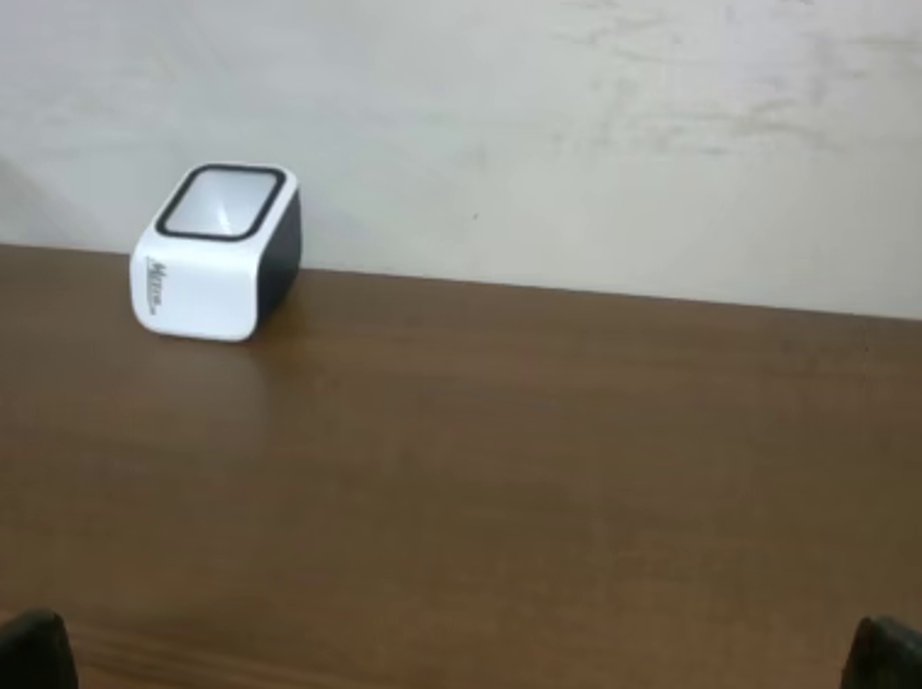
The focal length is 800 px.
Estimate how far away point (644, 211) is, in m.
0.59
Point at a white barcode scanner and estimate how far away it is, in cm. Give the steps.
Location: (213, 260)
Edge pixels: (133, 252), (299, 252)
Span in pixels = 299 - 133 = 166 px
Actual span ≈ 11.5 cm
Depth = focal length · actual span / span in pixels = 800 · 11.5 / 166 = 55.4 cm
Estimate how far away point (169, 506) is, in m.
0.39
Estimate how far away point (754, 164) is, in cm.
56.6
